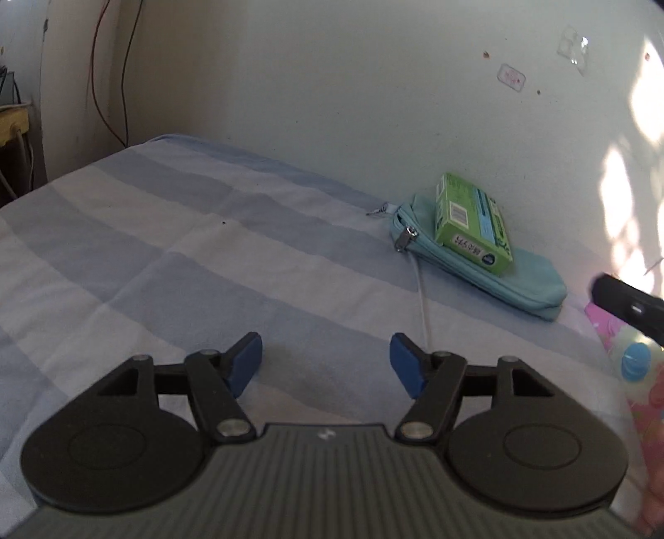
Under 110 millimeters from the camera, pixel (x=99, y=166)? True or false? false
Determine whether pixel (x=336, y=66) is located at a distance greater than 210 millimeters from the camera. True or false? true
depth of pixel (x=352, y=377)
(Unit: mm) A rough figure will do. around 164 millimeters
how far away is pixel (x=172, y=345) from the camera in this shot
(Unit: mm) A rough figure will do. around 146 millimeters
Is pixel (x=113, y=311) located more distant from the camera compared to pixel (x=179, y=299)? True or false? false
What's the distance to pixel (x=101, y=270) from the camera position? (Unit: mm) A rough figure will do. around 165 millimeters
